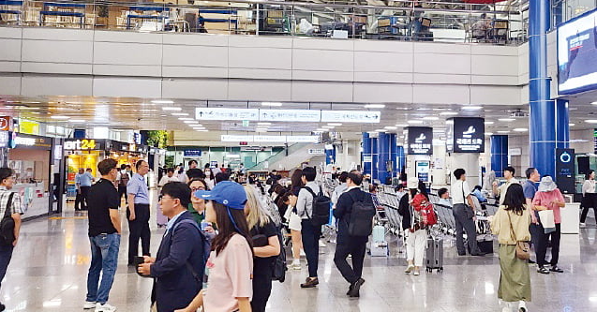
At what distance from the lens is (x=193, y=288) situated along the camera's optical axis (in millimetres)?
3125

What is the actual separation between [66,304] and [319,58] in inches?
331

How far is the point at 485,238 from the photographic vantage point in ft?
33.4

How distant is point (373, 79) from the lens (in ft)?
42.4

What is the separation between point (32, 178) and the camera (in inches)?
637

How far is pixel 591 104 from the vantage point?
43.5 ft

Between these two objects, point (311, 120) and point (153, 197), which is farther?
point (153, 197)

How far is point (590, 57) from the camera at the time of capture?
9894 mm

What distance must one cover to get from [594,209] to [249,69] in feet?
38.6

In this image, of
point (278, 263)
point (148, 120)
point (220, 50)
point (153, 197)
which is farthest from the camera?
point (153, 197)

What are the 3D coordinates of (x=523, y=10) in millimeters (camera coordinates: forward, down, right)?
(13489, -3830, 5930)

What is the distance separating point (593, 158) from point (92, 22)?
21.9 meters

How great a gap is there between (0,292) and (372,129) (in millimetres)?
18889

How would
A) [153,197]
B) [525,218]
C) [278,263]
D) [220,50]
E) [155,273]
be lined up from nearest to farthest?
[155,273]
[278,263]
[525,218]
[220,50]
[153,197]

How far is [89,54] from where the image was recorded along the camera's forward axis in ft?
39.5

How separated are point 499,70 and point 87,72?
10.2m

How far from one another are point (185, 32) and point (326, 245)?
20.2 feet

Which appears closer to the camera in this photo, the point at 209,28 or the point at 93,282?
the point at 93,282

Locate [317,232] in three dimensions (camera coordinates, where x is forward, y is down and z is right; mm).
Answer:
(7427, 1114, 272)

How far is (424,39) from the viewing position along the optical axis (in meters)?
13.2

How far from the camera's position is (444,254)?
1022 cm

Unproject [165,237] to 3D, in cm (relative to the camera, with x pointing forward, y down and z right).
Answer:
(314, 50, -82)

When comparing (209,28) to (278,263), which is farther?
(209,28)
